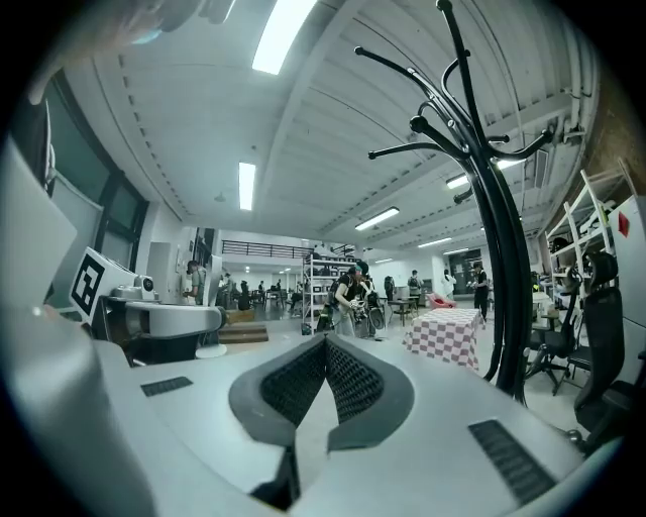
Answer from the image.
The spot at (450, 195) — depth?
253.0 cm.

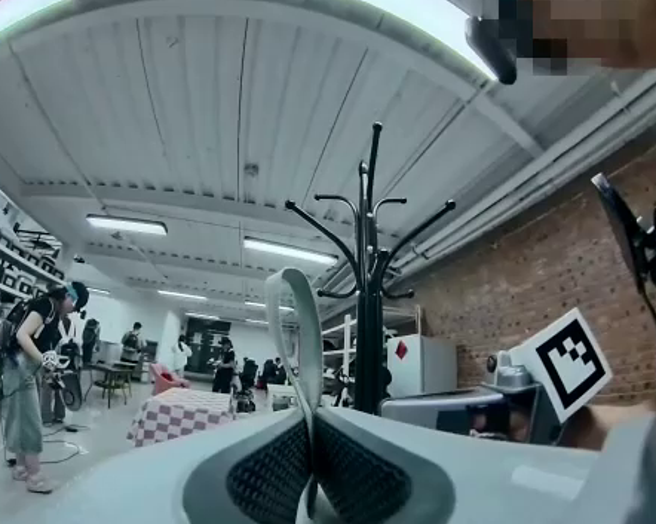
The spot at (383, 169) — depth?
211.3 cm.

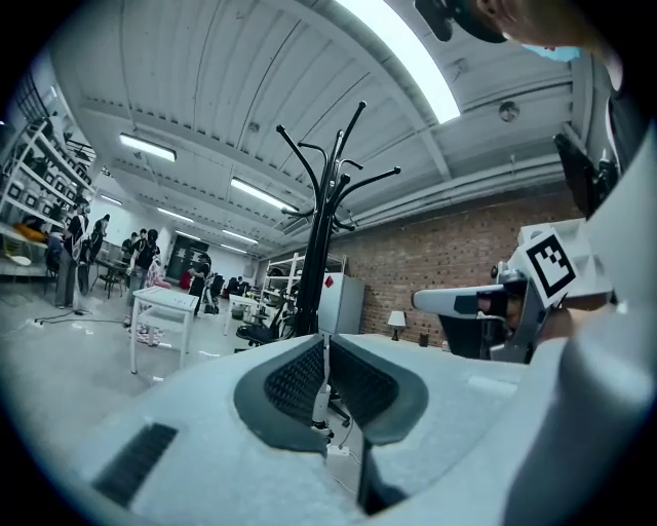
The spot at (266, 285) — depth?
467.6 cm.

